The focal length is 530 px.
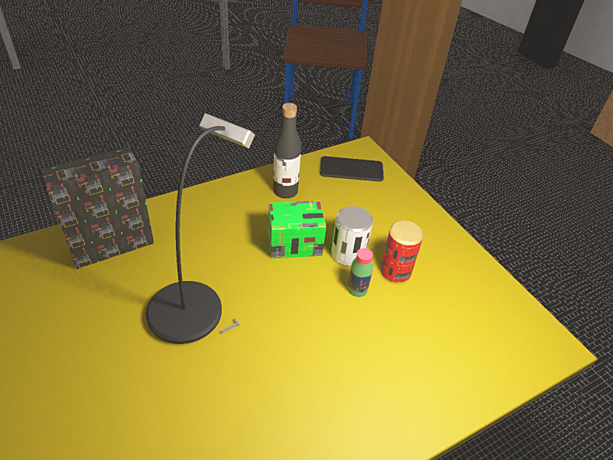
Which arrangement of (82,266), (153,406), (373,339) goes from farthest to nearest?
1. (82,266)
2. (373,339)
3. (153,406)

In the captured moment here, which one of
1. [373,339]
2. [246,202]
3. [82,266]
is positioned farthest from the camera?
[246,202]

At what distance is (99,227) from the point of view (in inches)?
40.54

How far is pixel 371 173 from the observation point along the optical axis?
1333mm

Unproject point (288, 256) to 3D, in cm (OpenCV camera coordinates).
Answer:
(-3.8, 5.6, 112.5)

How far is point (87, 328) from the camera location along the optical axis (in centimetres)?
97.6

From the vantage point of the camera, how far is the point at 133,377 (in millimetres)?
913

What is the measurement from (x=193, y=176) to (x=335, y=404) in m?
2.03

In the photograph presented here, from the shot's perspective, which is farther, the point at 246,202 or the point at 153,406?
the point at 246,202

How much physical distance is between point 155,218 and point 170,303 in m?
0.26

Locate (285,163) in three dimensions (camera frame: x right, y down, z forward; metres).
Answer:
(-0.047, -0.149, 1.185)

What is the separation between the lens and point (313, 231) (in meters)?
1.08

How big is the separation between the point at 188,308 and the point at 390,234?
1.338 ft

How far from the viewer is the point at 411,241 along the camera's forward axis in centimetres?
101.4

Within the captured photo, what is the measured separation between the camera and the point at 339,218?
106.4 centimetres

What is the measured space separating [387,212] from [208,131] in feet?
1.82

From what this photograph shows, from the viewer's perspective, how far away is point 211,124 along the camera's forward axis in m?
0.88

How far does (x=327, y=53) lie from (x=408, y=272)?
2.01 meters

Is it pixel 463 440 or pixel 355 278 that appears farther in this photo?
pixel 355 278

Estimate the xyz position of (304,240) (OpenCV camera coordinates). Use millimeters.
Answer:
(-4, 21, 1095)

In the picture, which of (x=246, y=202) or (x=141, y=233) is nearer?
(x=141, y=233)

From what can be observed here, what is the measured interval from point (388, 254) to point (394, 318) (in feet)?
0.41

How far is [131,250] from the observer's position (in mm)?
1111
